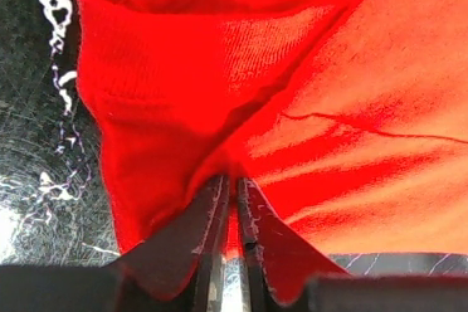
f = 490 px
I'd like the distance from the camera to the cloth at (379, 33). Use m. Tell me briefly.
0.135 m from the camera.
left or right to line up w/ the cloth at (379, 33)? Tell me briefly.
Right, as far as I can tell.
